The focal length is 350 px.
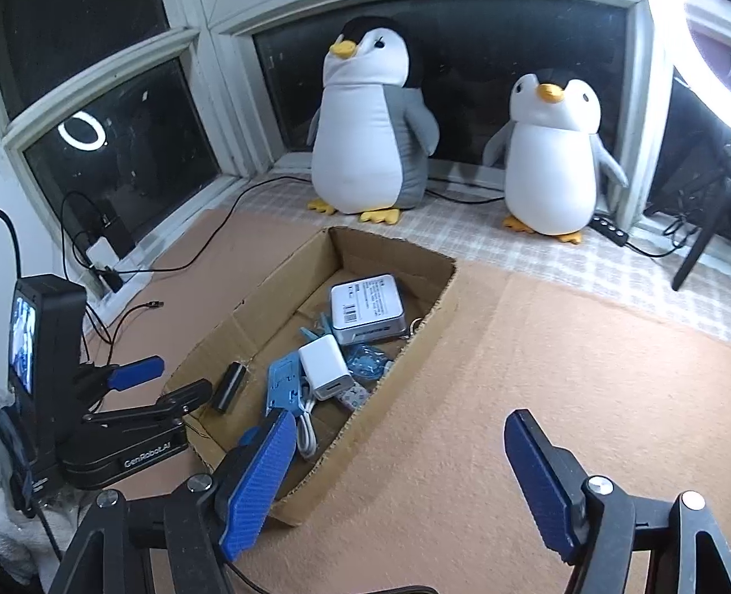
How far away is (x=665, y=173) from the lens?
308 mm

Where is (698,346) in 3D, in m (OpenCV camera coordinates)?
(0.353, 0.046, 0.242)

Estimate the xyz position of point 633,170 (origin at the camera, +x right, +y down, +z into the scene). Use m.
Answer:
(0.329, -0.169, 0.322)

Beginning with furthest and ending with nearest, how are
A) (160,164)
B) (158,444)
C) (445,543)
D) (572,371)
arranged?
1. (160,164)
2. (572,371)
3. (445,543)
4. (158,444)

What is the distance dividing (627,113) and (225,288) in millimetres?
577

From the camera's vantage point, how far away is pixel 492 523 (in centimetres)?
20.2

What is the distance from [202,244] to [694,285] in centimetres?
75.3

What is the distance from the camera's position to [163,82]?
51.0 cm

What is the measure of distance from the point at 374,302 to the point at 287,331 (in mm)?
106

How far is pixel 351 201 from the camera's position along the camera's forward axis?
486mm

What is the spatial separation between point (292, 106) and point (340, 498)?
0.68 m

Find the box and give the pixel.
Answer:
(414, 359)

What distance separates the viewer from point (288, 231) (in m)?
0.52

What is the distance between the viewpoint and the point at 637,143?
300mm

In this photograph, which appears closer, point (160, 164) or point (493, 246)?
point (493, 246)

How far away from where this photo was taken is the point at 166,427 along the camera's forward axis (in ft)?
0.58

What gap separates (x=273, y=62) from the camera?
1.845 ft

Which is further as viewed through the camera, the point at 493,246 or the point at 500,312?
the point at 493,246
